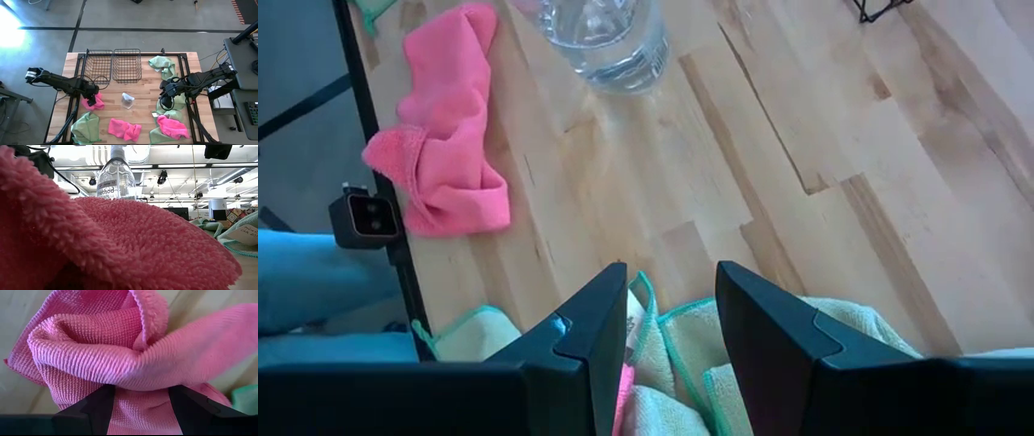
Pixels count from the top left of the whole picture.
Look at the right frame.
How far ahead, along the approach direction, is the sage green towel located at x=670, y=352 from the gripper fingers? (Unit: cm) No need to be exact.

The along-axis distance from the fingertips to the sage green towel located at x=670, y=352 works out to 16 cm.

